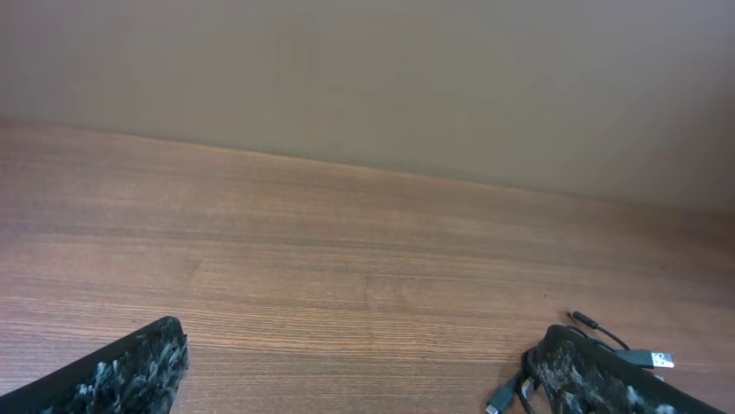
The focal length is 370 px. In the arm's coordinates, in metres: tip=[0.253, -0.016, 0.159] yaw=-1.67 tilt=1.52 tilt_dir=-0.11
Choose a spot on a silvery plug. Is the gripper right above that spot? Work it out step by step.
Silvery plug: pixel (657, 359)
Going straight down, the gripper lands: below the picture
Gap right in the picture: about 0.275 m
Gap up in the picture: about 0.143 m
Picture right, in the arm's axes = (cos(yaw), sin(yaw)) = (cos(-1.67), sin(-1.67)) = (-0.099, -0.995)
Picture up, in the arm's axes = (-sin(yaw), cos(yaw)) = (0.995, -0.099)
Move = gap right * picture right + gap up * picture up = 0.275 * (-0.099, -0.995) + 0.143 * (0.995, -0.099) = (0.115, -0.288) m
New position = tip + move = (0.253, -0.016) + (0.115, -0.288) = (0.368, -0.304) m
Distance to move = sqrt(0.115^2 + (-0.288)^2) = 0.310 m
Lined up (within 0.02 m)? 0.310 >= 0.02, so no
